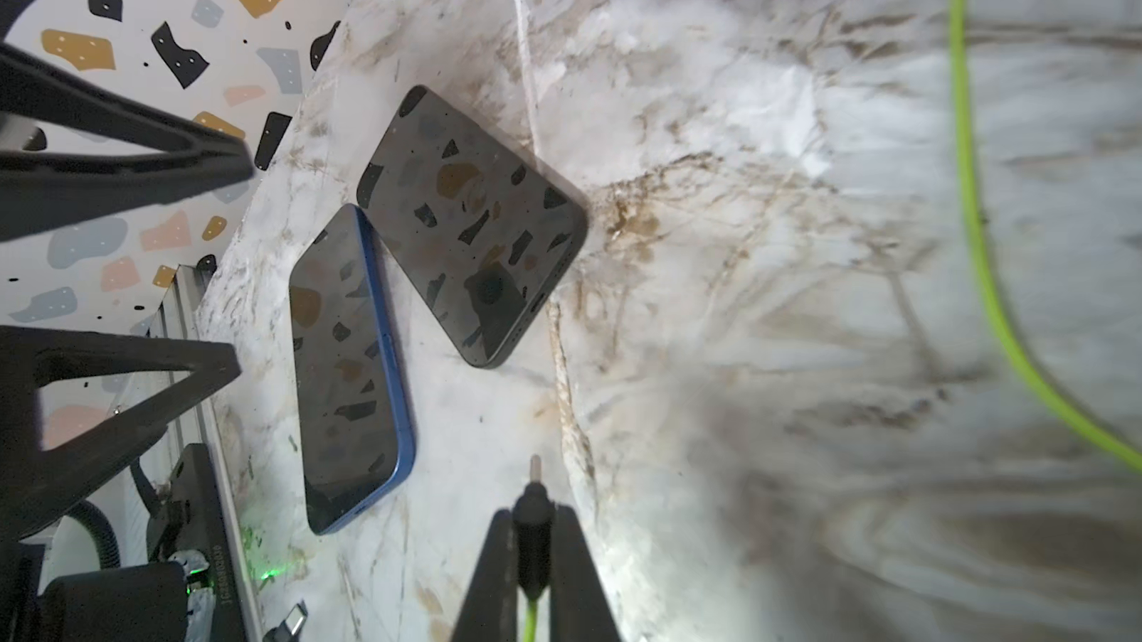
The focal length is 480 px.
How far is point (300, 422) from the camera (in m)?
0.242
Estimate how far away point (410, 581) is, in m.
0.180
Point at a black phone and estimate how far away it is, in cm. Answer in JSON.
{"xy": [480, 229], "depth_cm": 19.9}
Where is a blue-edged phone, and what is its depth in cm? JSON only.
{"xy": [352, 401], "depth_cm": 22.0}
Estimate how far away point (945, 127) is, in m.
0.116
